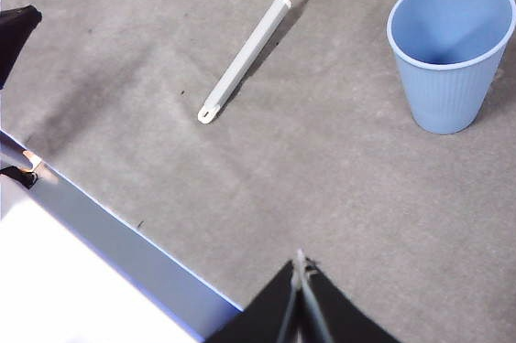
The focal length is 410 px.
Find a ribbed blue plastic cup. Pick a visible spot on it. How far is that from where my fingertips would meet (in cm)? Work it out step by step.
Where the fingertips would meet: pixel (300, 270), depth ≈ 13.4 cm
Ribbed blue plastic cup: pixel (451, 26), depth ≈ 32.4 cm
Forward = object depth − fingertip depth = 32.4 − 13.4 = 19.0 cm
Right of the fingertips ≈ 11.8 cm
Down from the fingertips ≈ -15.4 cm
Total distance = √(forward² + right² + down²) = √(19.0² + 11.8² + (-15.4)²) = 27.2 cm
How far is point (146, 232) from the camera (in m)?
0.412
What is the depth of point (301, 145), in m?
0.403
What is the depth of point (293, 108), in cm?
42.2
